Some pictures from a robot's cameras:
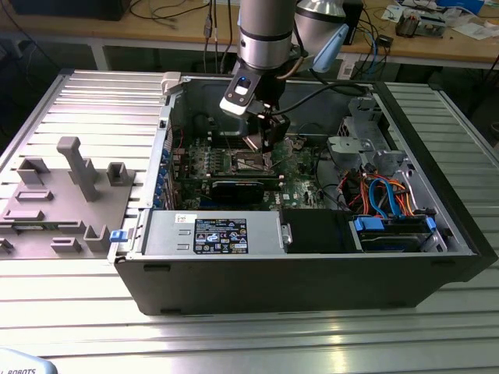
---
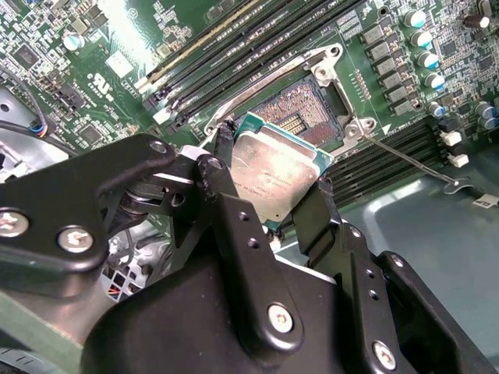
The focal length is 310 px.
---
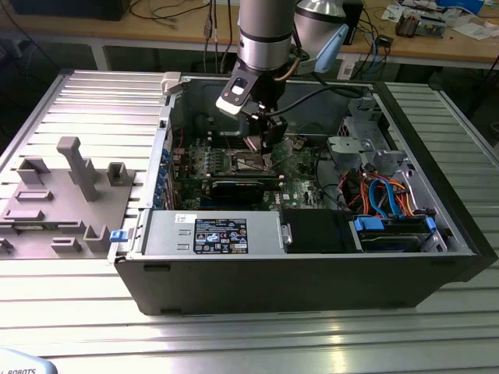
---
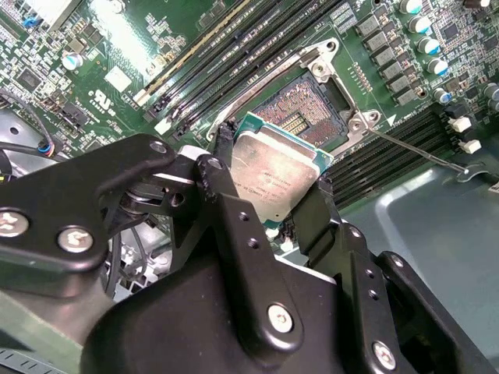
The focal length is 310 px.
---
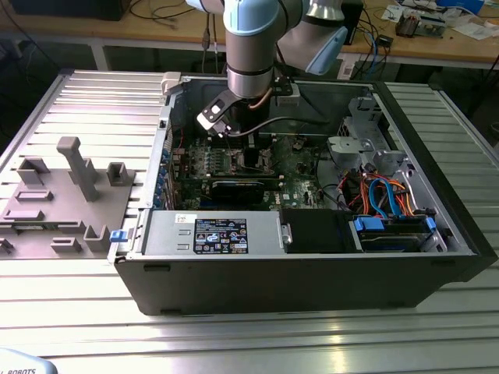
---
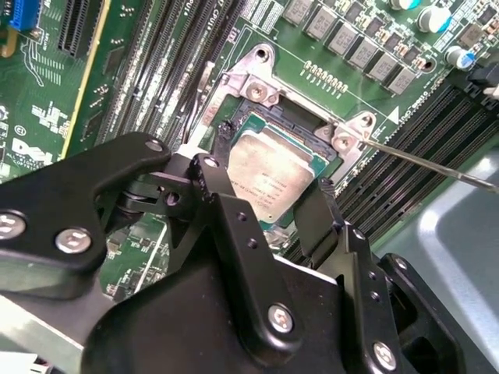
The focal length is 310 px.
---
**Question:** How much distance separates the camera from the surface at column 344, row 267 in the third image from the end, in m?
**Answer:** 0.10 m.

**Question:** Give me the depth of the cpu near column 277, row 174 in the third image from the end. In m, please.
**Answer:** 0.15 m.

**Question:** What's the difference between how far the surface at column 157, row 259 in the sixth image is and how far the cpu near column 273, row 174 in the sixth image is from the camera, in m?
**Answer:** 0.05 m.

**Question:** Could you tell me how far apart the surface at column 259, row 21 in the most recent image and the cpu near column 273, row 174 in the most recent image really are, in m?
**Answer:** 0.06 m.

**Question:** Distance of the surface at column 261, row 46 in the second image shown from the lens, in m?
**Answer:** 0.18 m.

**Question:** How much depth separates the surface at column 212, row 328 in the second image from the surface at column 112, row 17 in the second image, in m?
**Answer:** 0.11 m.

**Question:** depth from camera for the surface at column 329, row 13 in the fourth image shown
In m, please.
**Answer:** 0.17 m.

